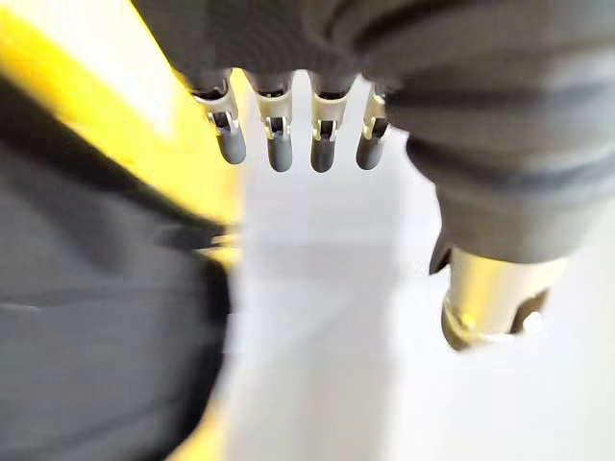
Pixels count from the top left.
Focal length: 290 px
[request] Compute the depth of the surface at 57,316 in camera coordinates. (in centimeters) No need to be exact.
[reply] 14 centimetres
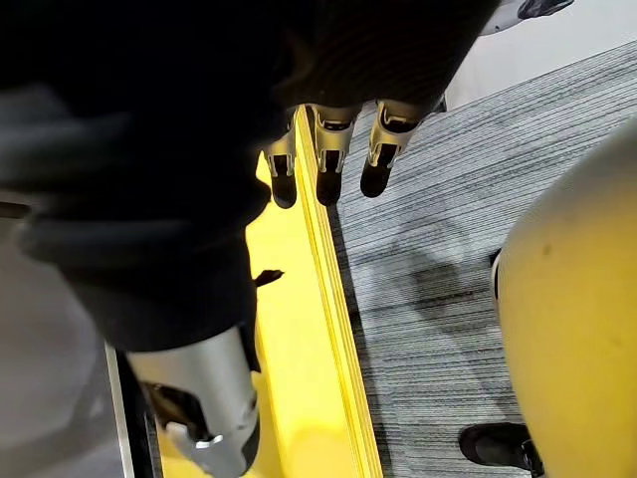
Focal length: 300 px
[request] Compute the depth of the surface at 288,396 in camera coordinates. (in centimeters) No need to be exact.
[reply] 45 centimetres
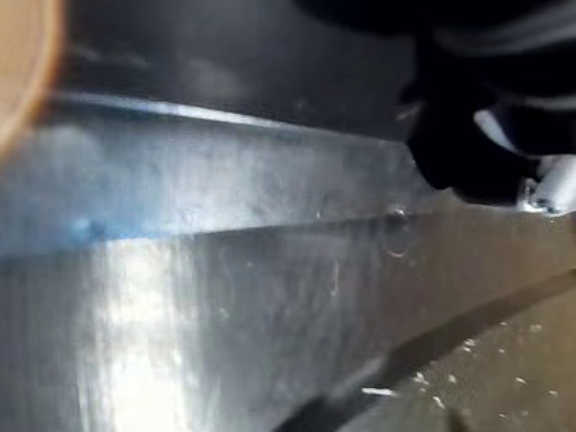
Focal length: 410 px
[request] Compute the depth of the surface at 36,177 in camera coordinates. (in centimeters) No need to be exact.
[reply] 7 centimetres
